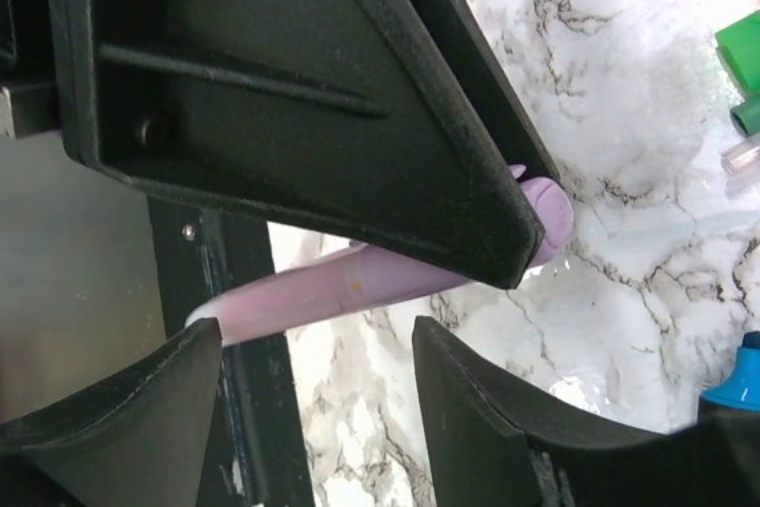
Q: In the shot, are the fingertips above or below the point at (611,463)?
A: Above
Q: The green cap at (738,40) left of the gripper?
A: No
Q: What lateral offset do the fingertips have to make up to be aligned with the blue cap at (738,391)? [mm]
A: 148 right
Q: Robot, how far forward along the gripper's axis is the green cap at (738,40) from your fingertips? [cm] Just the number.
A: 9.8
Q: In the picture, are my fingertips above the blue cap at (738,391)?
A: Yes
